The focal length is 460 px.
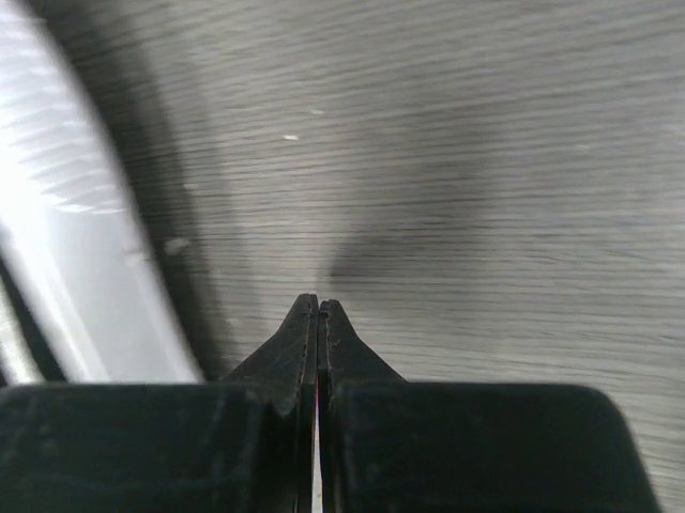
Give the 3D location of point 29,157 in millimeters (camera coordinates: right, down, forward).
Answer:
(-90, -28, 128)

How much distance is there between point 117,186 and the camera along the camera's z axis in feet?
0.48

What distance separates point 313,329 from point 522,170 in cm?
6.8

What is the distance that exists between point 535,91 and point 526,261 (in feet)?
0.15

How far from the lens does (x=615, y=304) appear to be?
127mm

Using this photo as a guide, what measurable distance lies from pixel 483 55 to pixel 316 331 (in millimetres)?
79

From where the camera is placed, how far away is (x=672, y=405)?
133mm

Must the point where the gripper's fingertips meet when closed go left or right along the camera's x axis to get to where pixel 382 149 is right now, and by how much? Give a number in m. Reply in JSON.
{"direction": "right", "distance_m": 0.019}

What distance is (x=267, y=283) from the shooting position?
0.550 feet

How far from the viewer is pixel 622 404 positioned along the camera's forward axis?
139mm

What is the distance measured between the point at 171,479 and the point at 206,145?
13.7cm

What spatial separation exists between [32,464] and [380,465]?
0.02 metres

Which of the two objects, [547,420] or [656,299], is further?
[656,299]

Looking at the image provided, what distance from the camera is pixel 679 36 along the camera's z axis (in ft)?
0.33

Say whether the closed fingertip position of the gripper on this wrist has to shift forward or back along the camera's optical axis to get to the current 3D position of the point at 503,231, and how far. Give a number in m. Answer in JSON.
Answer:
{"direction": "back", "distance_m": 0.020}

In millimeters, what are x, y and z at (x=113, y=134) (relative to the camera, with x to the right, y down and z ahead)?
(-83, -44, 164)

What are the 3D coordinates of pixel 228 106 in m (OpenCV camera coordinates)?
(-0.036, -0.047, 0.143)

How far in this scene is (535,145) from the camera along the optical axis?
0.386ft

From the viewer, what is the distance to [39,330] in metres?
0.14

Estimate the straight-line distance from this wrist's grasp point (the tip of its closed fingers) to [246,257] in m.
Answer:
0.04

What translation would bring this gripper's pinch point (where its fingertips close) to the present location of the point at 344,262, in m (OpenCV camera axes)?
(0.008, -0.015, 0.003)

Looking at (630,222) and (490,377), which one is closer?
(630,222)

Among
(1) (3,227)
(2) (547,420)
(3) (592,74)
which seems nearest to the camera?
(2) (547,420)

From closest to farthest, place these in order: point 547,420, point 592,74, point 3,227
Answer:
point 547,420
point 592,74
point 3,227

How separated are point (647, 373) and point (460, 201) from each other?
72mm

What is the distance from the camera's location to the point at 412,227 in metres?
0.14

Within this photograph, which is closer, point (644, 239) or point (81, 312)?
point (644, 239)
